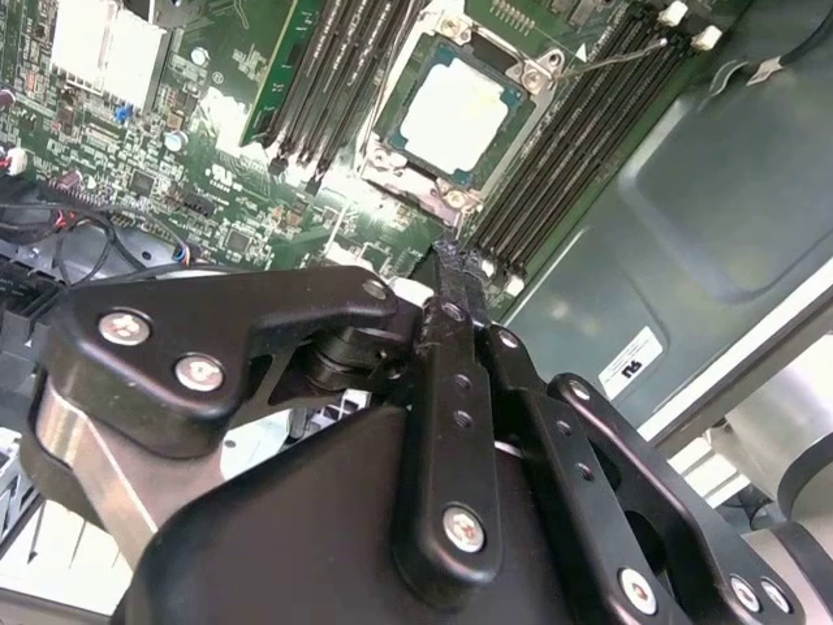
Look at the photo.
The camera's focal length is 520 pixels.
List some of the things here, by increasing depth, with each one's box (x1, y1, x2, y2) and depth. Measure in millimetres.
black memory slot: [301, 0, 406, 163], 242 mm
black memory slot: [493, 29, 657, 258], 249 mm
black memory slot: [292, 0, 388, 160], 250 mm
black memory slot: [267, 0, 349, 142], 259 mm
black memory slot: [508, 43, 690, 268], 261 mm
green motherboard: [0, 0, 708, 277], 272 mm

